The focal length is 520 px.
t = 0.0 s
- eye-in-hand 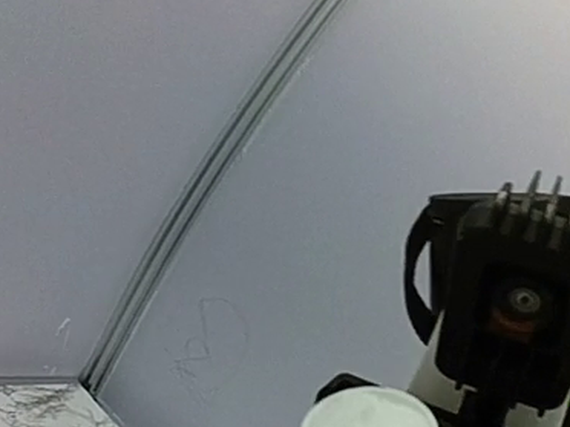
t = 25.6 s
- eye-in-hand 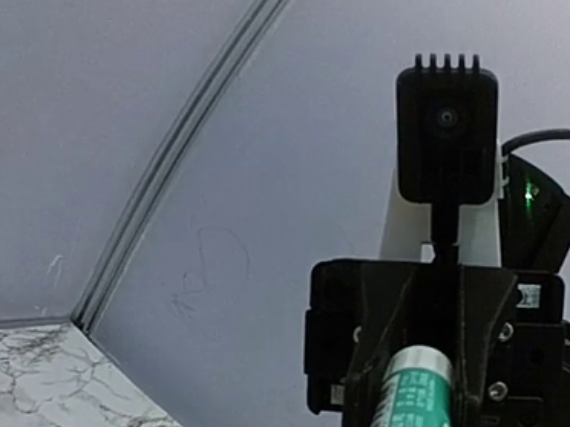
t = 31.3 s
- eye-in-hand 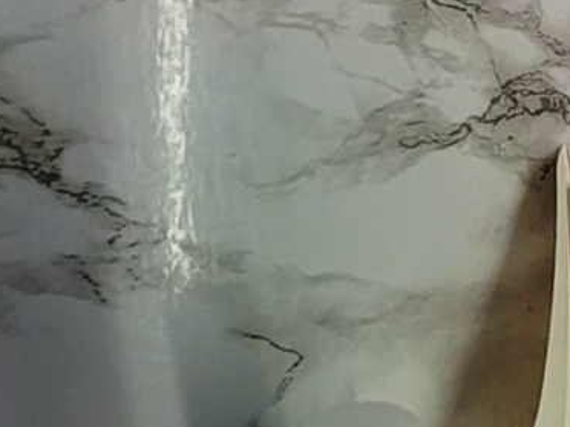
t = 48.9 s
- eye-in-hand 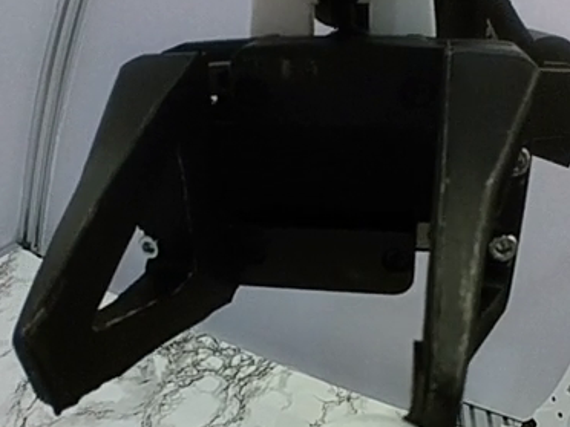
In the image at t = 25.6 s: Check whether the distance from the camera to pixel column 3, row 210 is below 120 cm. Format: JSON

{"answer": true}

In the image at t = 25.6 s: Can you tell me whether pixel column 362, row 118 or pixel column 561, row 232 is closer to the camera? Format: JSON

{"answer": "pixel column 561, row 232"}

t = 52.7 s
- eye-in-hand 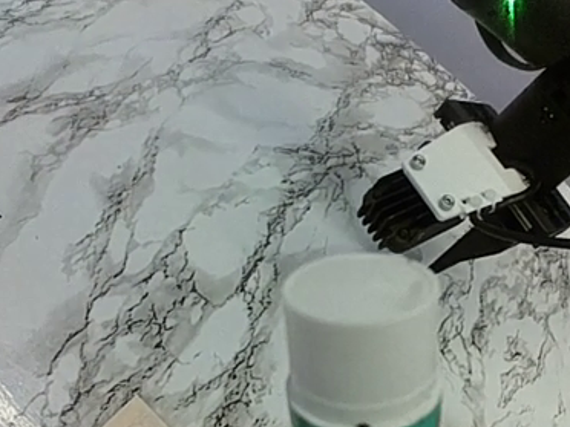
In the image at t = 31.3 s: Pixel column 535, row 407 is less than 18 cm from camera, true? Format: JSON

{"answer": true}

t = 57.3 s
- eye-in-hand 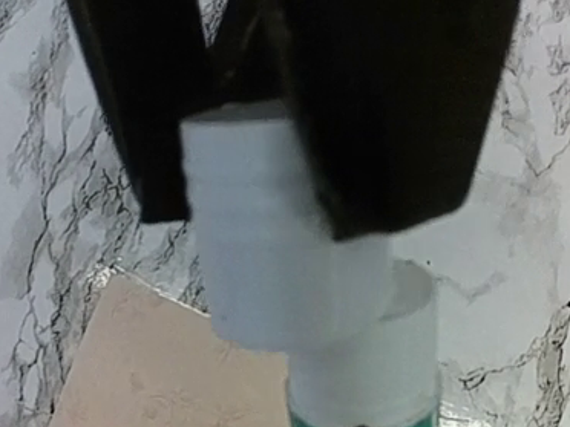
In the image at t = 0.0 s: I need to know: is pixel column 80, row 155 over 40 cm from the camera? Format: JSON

{"answer": true}

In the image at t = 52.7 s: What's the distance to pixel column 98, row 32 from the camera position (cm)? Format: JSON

{"answer_cm": 39.1}

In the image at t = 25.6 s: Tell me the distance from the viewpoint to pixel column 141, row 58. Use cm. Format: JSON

{"answer_cm": 63.7}

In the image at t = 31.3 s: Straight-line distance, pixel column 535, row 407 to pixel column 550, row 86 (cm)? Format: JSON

{"answer_cm": 9.4}

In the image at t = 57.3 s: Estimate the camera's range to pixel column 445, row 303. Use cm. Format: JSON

{"answer_cm": 23.3}

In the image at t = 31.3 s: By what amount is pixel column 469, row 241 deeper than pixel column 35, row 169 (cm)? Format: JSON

{"answer_cm": 3.2}

